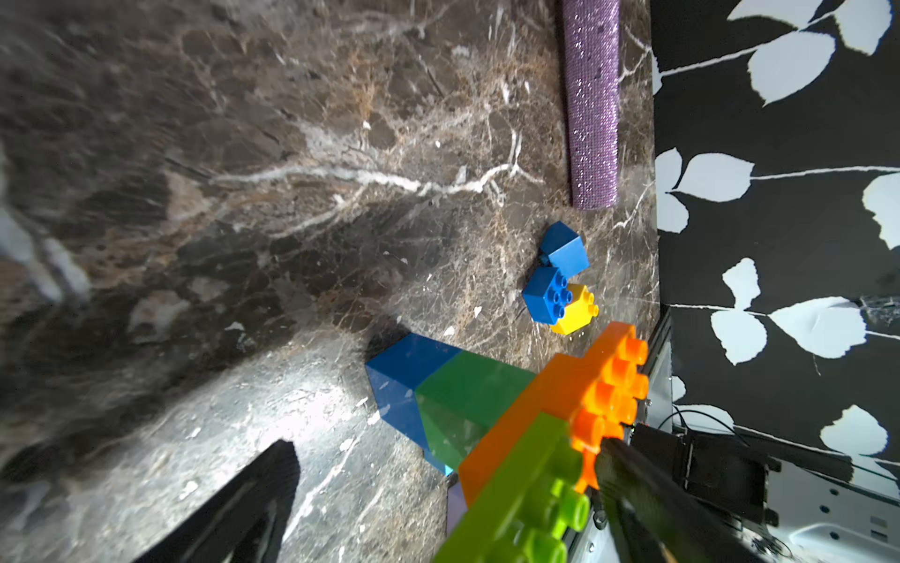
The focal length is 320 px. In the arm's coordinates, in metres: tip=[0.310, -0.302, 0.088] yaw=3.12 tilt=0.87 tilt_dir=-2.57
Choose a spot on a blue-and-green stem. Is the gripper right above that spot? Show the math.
Blue-and-green stem: pixel (437, 389)
Going straight down, the gripper lands at: (442, 451)
Gap right in the picture ≈ 0.022 m
Gap up in the picture ≈ 0.005 m
Picture right, in the arm's axes = (cos(yaw), sin(yaw)) = (cos(3.12), sin(3.12)) = (-1.000, 0.022)
Picture up, in the arm's axes = (-sin(yaw), cos(yaw)) = (-0.022, -1.000)
Move = gap right · picture right + gap up · picture up = 0.022 · (-1.000, 0.022) + 0.005 · (-0.022, -1.000) = (-0.022, -0.005) m
Goal = tip + move = (0.310, -0.302) + (-0.022, -0.005) = (0.288, -0.307) m
Distance to move = √((-0.022)² + (-0.005)²) = 0.023 m
Lined up (within 0.02 m)? 0.023 ≥ 0.02, so no
